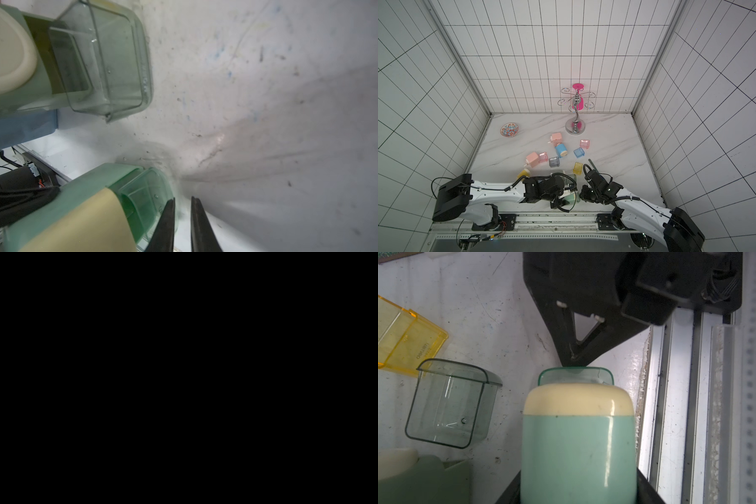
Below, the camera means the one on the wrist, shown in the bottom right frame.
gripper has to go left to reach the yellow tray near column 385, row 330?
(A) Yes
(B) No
A
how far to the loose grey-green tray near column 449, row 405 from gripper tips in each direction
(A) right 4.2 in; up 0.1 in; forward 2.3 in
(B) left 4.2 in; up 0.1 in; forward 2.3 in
B
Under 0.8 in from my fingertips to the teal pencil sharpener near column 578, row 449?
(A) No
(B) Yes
A
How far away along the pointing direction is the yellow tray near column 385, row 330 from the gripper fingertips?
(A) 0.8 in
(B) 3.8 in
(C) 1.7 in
B
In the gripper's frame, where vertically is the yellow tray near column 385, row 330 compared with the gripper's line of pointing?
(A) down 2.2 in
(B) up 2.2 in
B
